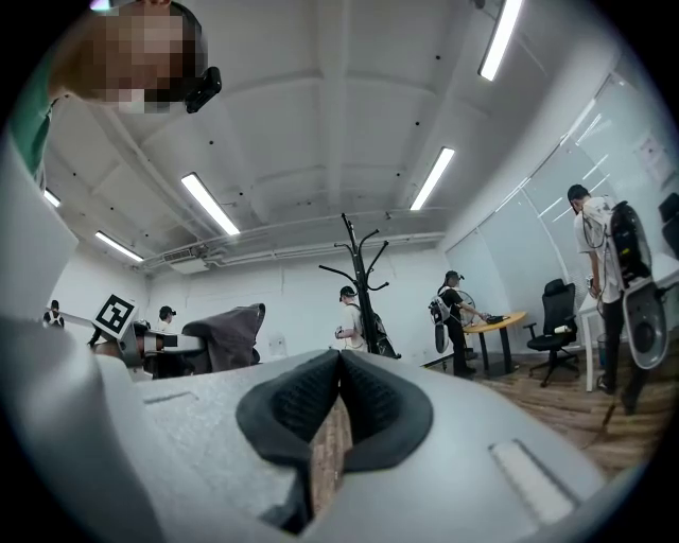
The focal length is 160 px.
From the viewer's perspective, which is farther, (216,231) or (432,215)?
(432,215)

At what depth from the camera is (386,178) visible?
10.268ft

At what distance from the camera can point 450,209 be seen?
3.27m

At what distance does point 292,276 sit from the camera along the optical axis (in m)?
3.57

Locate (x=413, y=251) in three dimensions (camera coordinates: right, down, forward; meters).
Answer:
(1.869, -0.466, 3.891)

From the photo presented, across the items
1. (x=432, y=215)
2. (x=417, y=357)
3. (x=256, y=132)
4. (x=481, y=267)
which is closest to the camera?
(x=256, y=132)

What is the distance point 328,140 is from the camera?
86.52 inches

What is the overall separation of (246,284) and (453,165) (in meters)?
5.15

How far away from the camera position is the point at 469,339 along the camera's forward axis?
2.86 meters

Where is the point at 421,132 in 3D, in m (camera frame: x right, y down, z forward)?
(1.424, -2.422, 2.108)

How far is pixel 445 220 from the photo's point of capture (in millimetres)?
3611

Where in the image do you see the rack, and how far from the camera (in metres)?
(361,279), 0.787 metres

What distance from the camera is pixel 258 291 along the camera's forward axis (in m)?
3.41

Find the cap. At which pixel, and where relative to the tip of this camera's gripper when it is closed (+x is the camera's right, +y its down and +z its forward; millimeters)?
(227, 335), offset (-190, 62, 128)

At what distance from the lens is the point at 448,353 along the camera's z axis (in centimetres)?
297.9

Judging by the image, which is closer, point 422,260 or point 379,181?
point 379,181

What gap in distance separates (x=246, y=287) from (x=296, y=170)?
2769 mm

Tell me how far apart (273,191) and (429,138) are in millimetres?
3142

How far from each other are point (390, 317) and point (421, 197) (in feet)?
8.02
